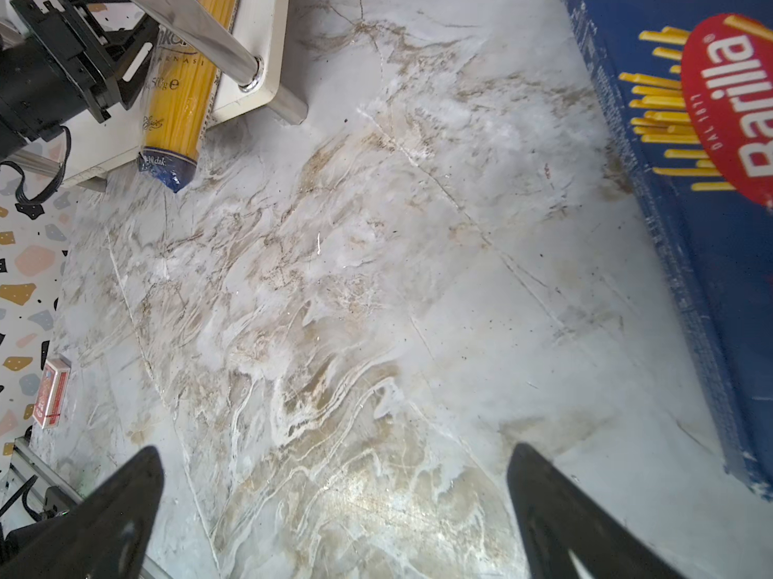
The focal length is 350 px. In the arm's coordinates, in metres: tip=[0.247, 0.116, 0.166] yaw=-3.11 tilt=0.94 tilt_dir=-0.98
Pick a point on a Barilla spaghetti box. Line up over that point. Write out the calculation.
Barilla spaghetti box: pixel (710, 47)
Spot straight below the gripper: (481, 411)
Gap right in the picture ≈ 0.123 m
Gap up in the picture ≈ 0.146 m
Picture right, in the arm's axes = (cos(yaw), sin(yaw)) = (cos(-3.11), sin(-3.11)) = (-1.000, -0.032)
Picture up, in the arm's axes = (-sin(yaw), cos(yaw)) = (0.032, -1.000)
Move = gap right × picture right + gap up × picture up = 0.123 × (-1.000, -0.032) + 0.146 × (0.032, -1.000) = (-0.118, -0.150) m
New position = tip + move = (0.247, 0.116) + (-0.118, -0.150) = (0.129, -0.034) m
Distance to move = √((-0.118)² + (-0.150)²) = 0.191 m
Lined up already (within 0.02 m)? 0.191 ≥ 0.02, so no
